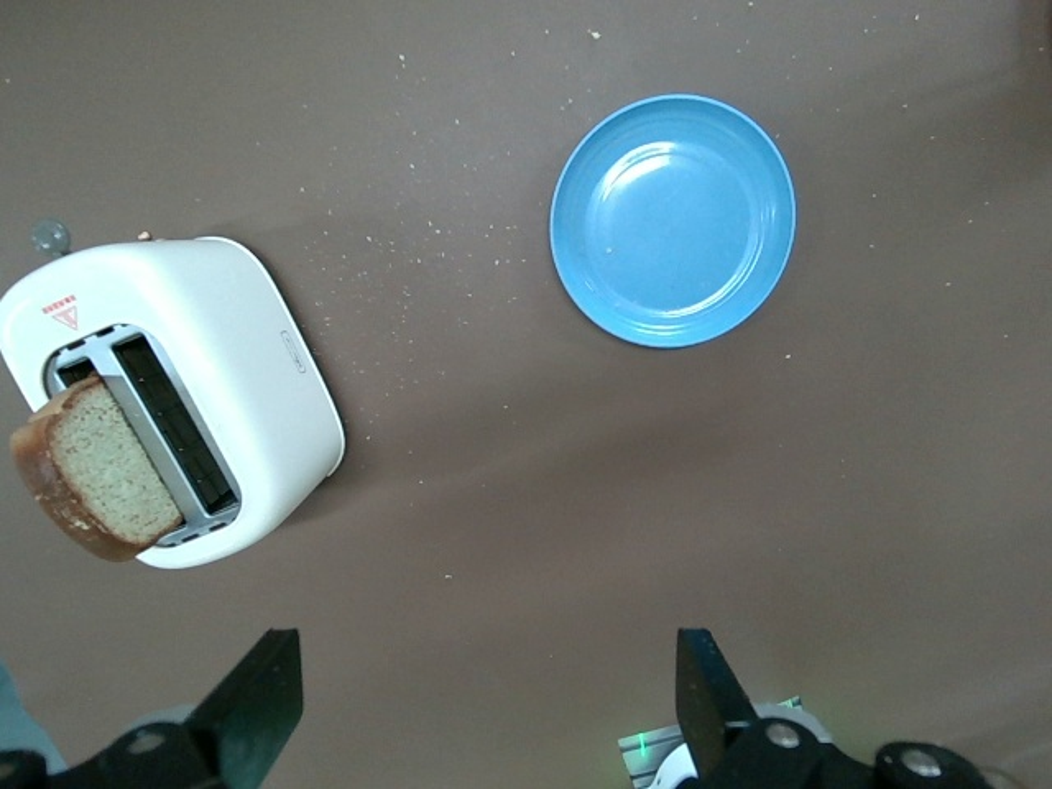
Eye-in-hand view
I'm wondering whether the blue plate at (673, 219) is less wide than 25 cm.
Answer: yes
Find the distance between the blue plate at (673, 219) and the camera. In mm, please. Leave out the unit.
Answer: 527
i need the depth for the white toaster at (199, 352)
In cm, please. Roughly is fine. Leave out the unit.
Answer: 41
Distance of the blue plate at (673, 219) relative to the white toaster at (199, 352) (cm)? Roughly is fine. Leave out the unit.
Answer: 37
